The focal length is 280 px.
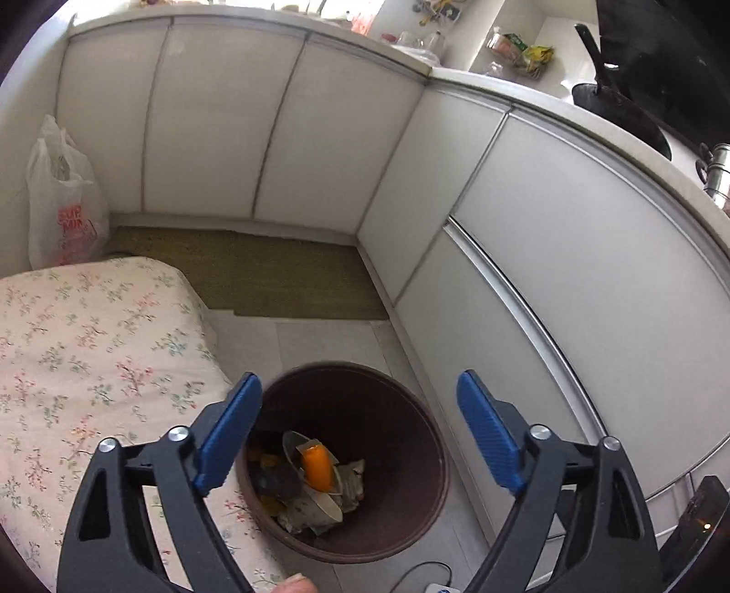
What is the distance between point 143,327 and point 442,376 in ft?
2.004

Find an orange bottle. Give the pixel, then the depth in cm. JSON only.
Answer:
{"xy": [318, 465], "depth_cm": 38.3}

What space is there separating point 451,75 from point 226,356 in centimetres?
95.0

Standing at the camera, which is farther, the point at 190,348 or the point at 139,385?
the point at 190,348

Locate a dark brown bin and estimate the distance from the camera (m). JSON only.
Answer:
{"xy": [401, 524], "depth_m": 0.280}

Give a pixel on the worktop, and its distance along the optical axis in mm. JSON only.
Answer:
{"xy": [477, 81], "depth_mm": 484}

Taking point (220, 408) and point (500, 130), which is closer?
point (220, 408)

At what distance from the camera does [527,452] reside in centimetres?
6.5

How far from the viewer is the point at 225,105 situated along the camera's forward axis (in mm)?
578

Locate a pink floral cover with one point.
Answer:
(91, 356)

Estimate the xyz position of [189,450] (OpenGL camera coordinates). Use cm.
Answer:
(-5.1, -4.5, -6.4)

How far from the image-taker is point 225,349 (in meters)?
0.619

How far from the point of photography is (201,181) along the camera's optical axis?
2.376ft

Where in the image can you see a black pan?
(625,114)

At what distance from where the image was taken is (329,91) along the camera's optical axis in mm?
648

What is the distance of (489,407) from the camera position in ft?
0.282

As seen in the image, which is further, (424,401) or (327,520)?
(424,401)

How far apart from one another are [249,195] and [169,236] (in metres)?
0.325

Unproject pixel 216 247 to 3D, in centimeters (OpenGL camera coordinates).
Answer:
(-48.5, 18.6, -85.4)

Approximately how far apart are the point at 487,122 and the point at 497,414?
2.188ft

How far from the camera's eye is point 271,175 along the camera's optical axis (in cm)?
79.9

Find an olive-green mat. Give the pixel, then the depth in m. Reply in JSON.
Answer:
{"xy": [282, 273], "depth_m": 0.883}

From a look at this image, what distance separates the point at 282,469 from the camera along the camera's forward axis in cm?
42.1
